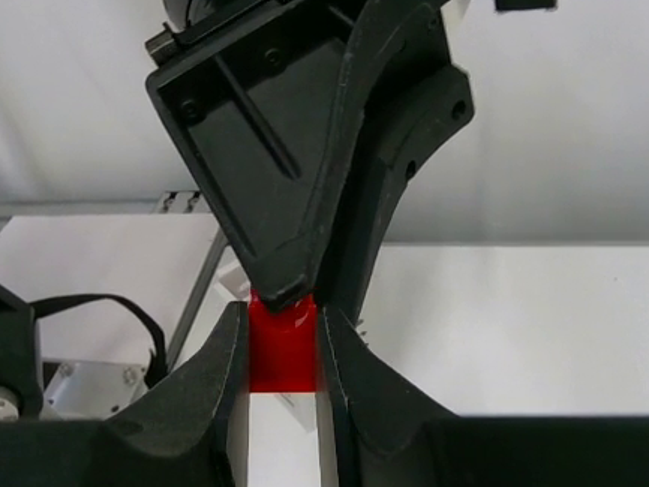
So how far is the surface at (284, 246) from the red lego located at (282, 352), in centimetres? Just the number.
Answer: 2.6
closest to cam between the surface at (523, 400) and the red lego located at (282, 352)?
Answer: red lego located at (282, 352)
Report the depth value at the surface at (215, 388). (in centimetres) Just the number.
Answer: 9.3
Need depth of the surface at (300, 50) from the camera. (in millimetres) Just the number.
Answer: 179
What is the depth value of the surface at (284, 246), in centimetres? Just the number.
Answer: 14.4
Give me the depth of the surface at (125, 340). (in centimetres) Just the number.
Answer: 50.6
